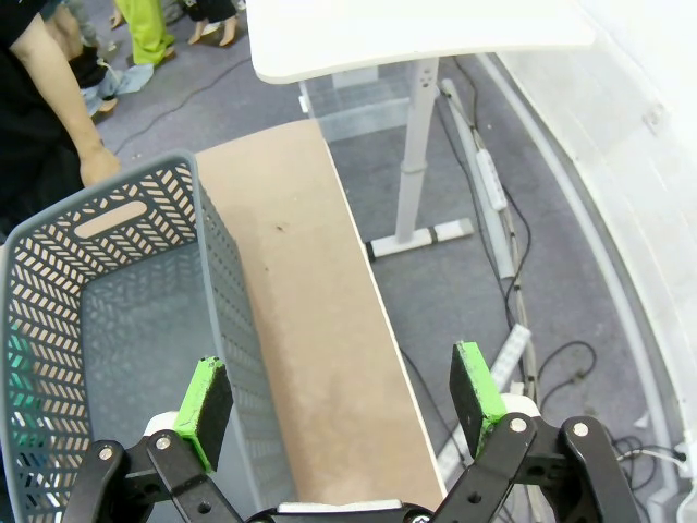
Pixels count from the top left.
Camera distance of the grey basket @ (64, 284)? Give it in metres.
about 0.357m
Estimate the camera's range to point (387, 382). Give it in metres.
about 0.332m
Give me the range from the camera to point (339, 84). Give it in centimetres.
about 165.5cm
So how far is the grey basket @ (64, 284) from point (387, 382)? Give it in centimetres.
about 35.3cm
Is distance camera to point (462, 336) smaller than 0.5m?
no
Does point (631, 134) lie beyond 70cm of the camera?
yes
